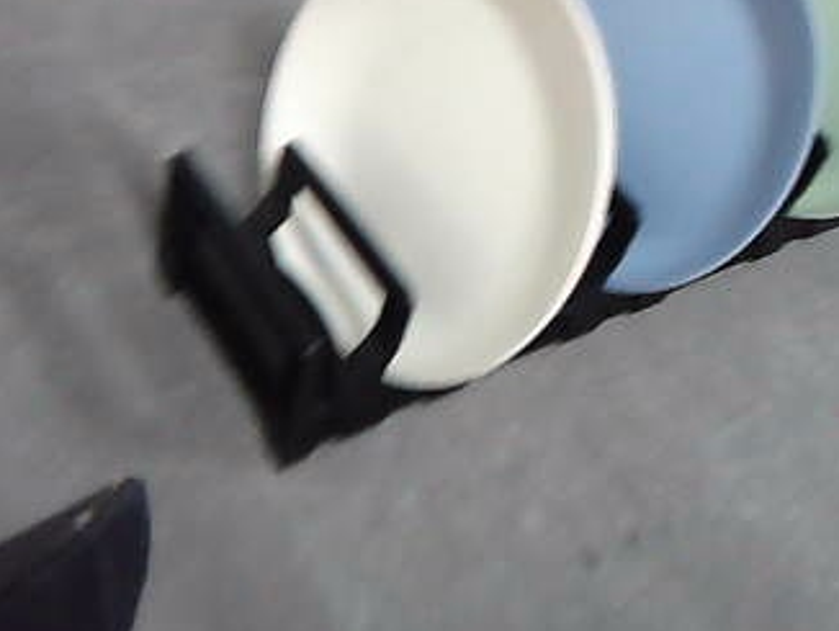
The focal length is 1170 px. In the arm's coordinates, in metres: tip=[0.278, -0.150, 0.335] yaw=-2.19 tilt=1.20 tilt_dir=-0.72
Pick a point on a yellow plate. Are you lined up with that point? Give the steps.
Yellow plate: pixel (443, 148)
Going straight down, the gripper lands: below the image
Offset right in the image ≈ 0.008 m
Offset up in the image ≈ 0.357 m
Image right, in the arm's axes = (cos(yaw), sin(yaw)) = (cos(-2.19), sin(-2.19)) = (-0.580, -0.814)
Image up, in the arm's axes = (-sin(yaw), cos(yaw)) = (0.814, -0.580)
Move = offset right × image right + offset up × image up = 0.008 × (-0.580, -0.814) + 0.357 × (0.814, -0.580) = (0.286, -0.214) m
Target = tip + move = (0.278, -0.150) + (0.286, -0.214) = (0.564, -0.364) m
Length of the move = √(0.286² + (-0.214)²) = 0.357 m
Lined up (within 0.02 m)? 0.357 ≥ 0.02, so no
